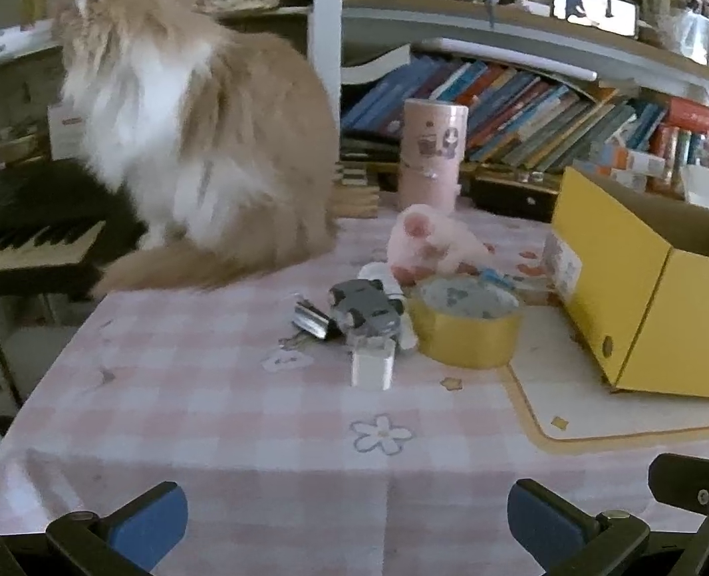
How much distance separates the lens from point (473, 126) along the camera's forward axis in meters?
0.842

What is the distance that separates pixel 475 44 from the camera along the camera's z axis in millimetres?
742

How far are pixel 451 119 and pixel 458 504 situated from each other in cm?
50.2

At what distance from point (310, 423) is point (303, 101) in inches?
13.73

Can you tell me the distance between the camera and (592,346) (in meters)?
0.378

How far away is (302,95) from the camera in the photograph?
50.6 cm

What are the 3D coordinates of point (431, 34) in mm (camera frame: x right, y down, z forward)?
(147, -493, 867)

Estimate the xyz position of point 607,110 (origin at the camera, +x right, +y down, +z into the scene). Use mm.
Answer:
(470, -352, 813)

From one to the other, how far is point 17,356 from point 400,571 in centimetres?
110.6

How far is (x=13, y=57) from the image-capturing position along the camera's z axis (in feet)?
2.374

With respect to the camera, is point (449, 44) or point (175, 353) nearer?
point (175, 353)

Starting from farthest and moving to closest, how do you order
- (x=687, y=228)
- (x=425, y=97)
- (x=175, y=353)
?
(x=425, y=97) → (x=687, y=228) → (x=175, y=353)

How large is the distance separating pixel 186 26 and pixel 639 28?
76.2 cm

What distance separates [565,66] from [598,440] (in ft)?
2.344

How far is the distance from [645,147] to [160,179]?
0.867 meters

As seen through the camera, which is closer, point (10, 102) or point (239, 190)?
point (239, 190)

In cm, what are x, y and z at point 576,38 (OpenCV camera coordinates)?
(39.6, -47.0, 76.3)

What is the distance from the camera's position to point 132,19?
0.392 metres

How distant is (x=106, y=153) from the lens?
44.1cm

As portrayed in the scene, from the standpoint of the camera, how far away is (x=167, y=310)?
0.439 m

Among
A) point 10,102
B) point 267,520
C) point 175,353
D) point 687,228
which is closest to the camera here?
point 267,520

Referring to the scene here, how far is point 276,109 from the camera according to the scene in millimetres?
476

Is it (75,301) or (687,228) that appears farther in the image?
(75,301)
